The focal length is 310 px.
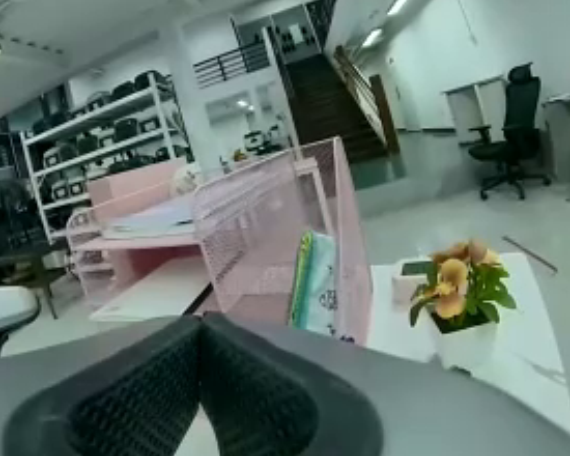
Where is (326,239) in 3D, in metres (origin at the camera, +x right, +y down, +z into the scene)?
(0.050, 0.014, 0.390)

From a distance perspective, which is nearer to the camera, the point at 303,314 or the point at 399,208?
the point at 303,314

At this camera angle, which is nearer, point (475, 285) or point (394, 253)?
point (475, 285)

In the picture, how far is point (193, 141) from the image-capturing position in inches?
119.59

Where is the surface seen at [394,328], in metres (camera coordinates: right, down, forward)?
(0.158, 0.145, 0.460)

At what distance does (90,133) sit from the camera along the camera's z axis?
297.1 centimetres

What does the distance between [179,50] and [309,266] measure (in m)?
3.23

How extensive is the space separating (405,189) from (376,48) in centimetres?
273.4

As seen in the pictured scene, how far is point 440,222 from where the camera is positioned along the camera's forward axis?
103.48 inches

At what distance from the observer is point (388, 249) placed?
2479 mm

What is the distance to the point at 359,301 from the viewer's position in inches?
17.95

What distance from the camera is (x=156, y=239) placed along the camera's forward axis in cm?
32.1

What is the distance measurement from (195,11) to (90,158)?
2.01 metres

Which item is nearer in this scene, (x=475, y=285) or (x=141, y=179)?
(x=475, y=285)

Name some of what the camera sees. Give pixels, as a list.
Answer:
- organizer (260,237)

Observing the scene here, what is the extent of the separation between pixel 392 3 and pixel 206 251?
5015mm

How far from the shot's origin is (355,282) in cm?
44.1

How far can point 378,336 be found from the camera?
1.489 ft
